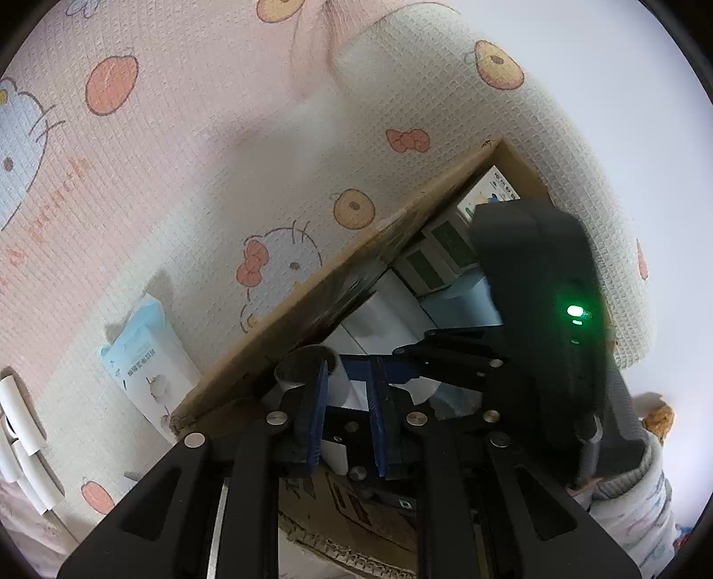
Distance, pixel (474, 142) to pixel (373, 512) in centimetres? Use a full sentence.
The estimated distance from pixel (373, 512) to pixel (474, 142) is 33.6 centimetres.
whats closer to the camera pixel (341, 185) or pixel (430, 349)
Use a full sentence.
In this photo, of pixel (341, 185) and pixel (430, 349), the one closer to the camera is pixel (430, 349).
From the camera, how far is pixel (164, 201) in centimetres? Use a full sentence.
The distance from the camera to pixel (164, 201) is 25.2 centimetres.
Given 36 centimetres, is pixel (421, 156) nearer the camera than that? True or false?
true
How far away does pixel (373, 512) sit from the point where this was shot in centimetres? Use a full sentence.
The camera sees pixel (373, 512) at a depth of 15.6 centimetres.
Tell me which of pixel (509, 156) and pixel (474, 142) sits nearer to the lens. Use a full sentence.
Between pixel (509, 156) and pixel (474, 142), the one closer to the camera is pixel (509, 156).
Any idea how far pixel (421, 156) is from pixel (341, 185) in centimetres? Use a full sentence.
A straight line from pixel (421, 156) to pixel (341, 185) would be 10.7 centimetres long.
